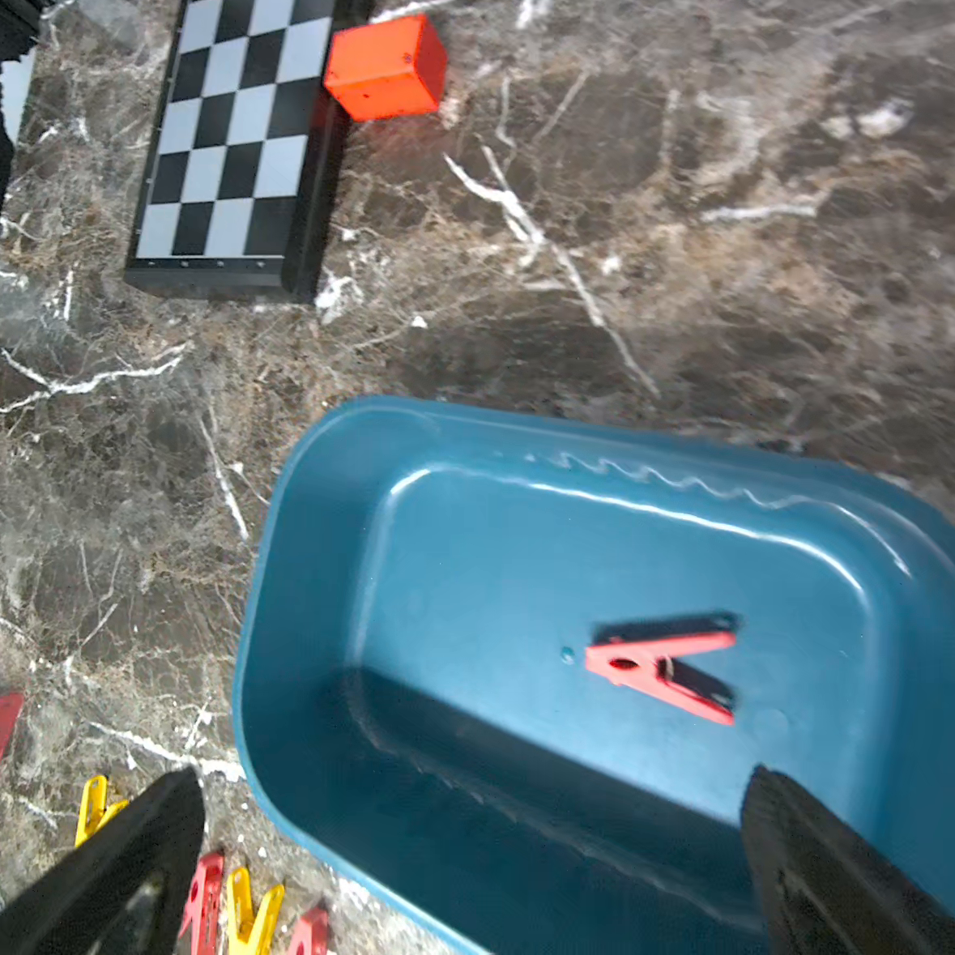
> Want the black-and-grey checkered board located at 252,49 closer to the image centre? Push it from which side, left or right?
Left
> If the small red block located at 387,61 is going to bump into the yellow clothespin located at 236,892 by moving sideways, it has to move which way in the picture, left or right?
Left
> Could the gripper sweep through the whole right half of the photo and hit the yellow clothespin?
No
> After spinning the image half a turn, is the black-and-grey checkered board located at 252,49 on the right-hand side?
Yes
